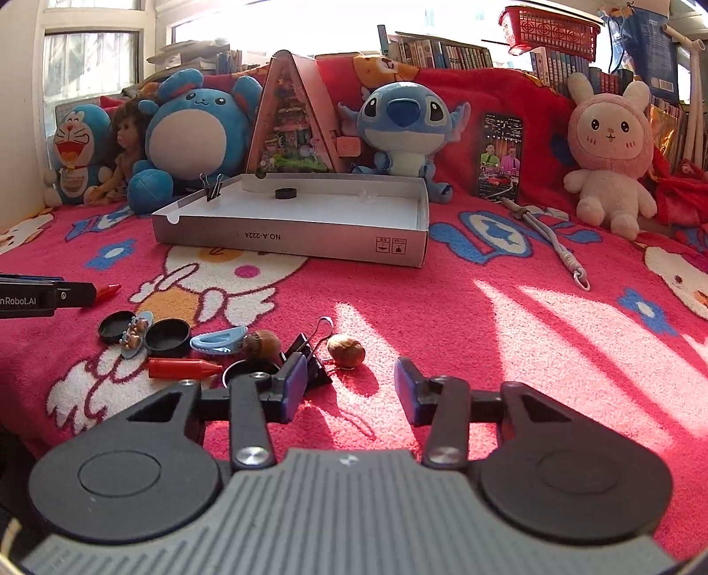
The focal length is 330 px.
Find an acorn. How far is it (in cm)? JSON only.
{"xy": [348, 352], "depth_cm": 18.0}
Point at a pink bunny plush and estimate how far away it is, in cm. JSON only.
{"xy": [610, 140], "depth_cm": 36.2}
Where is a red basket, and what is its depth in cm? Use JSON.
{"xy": [529, 28], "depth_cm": 42.4}
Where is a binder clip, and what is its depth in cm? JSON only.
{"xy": [318, 378], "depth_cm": 17.0}
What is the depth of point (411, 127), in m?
0.437
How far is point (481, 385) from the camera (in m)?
0.170
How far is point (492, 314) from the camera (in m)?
0.228
